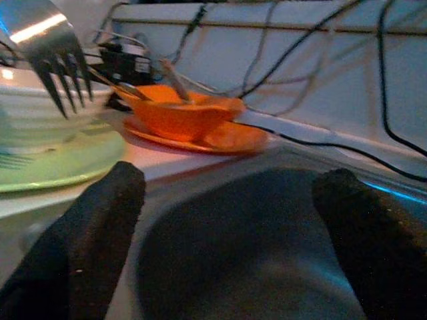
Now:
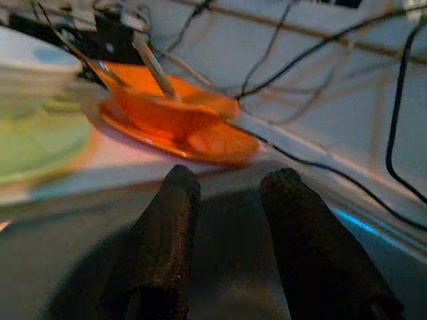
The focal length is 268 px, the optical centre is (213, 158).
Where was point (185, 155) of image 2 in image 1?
[204, 151]
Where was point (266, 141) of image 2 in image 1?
[273, 132]
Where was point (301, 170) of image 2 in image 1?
[309, 150]
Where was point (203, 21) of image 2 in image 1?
[196, 37]
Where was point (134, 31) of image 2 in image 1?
[136, 57]
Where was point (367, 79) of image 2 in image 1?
[353, 58]
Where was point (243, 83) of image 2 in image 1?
[243, 83]
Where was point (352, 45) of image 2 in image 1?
[333, 31]
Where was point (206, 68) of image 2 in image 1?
[206, 77]
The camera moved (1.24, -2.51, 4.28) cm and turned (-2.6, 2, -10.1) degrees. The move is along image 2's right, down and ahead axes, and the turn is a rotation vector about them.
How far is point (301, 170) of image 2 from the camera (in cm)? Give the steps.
In image 1: (309, 150)
Lens distortion: small
Without the rotation = (309, 150) rotated by (2.6, -2, 10.1) degrees = (300, 154)
Parallax in y = 154 - 170 = -16 px
Pixels from centre = 154 - 158 = -4 px
Depth = (focal length × move down - pixels from centre × move ahead) / parallax = (268 × (-2.51) - (-4) × 4.28) / (-16) = (-672.68 - (-17.12)) / (-16) = -655.56 / (-16) = 41.0 cm
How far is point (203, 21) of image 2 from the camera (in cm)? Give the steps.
In image 1: (196, 37)
Lens distortion: small
Without the rotation = (196, 37) rotated by (2.6, -2, 10.1) degrees = (209, 20)
Parallax in x = 209 - 203 = 6 px, too small to triangulate
Estimated depth ≈ 54.8 cm
